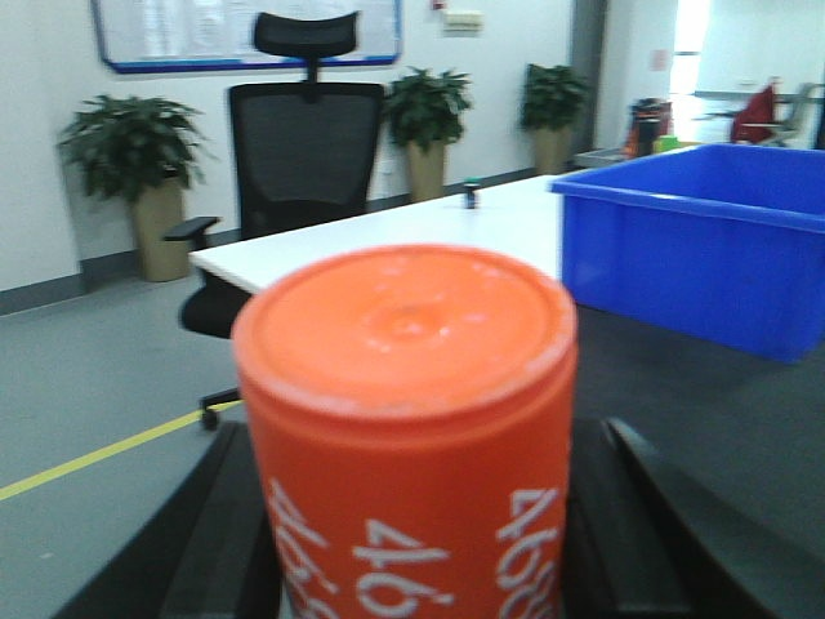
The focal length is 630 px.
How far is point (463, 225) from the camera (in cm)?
158.5
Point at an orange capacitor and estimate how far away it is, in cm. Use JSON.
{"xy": [406, 427], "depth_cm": 7.0}
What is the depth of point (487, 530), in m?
0.077
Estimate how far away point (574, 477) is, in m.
0.093
